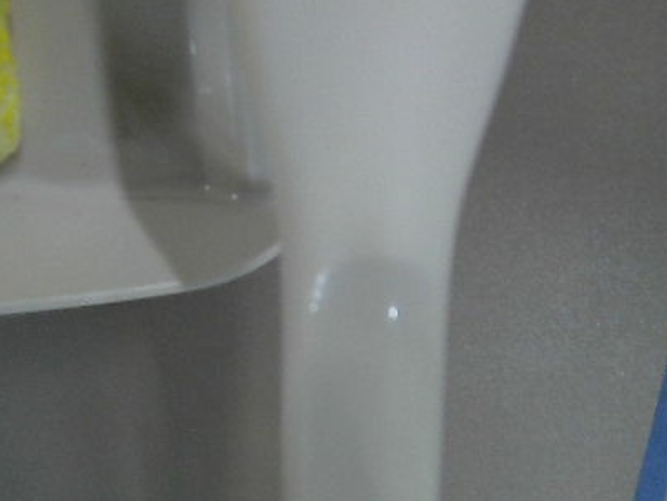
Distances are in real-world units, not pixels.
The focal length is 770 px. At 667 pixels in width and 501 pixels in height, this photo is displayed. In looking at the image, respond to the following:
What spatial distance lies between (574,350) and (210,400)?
10.4cm

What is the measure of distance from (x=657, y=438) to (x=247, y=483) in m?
0.13

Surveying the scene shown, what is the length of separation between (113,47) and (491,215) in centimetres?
10.0

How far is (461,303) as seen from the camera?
21.0cm

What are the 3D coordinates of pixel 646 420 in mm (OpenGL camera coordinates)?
(93, -51, -233)

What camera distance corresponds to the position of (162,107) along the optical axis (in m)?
0.18

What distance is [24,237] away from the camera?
0.554 ft

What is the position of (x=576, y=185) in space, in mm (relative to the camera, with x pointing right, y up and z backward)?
(60, 16, -197)

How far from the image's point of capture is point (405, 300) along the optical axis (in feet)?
0.34

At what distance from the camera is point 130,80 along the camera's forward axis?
0.17 meters

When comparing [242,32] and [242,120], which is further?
[242,120]

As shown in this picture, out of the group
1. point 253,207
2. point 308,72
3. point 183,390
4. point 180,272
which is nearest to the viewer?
point 308,72

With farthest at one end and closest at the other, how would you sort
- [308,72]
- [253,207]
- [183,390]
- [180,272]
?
[183,390]
[253,207]
[180,272]
[308,72]

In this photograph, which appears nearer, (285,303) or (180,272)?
(285,303)

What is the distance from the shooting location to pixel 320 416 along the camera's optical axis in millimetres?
106

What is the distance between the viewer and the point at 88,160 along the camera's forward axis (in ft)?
0.59

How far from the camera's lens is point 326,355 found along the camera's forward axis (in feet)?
0.34

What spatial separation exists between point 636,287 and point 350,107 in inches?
5.50

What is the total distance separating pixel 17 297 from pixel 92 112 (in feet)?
0.16

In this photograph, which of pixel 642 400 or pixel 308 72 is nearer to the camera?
pixel 308 72

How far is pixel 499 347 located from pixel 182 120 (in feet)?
0.35

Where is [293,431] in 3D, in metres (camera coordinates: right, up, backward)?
(-0.006, -0.026, -0.108)

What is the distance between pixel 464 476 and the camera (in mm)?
238
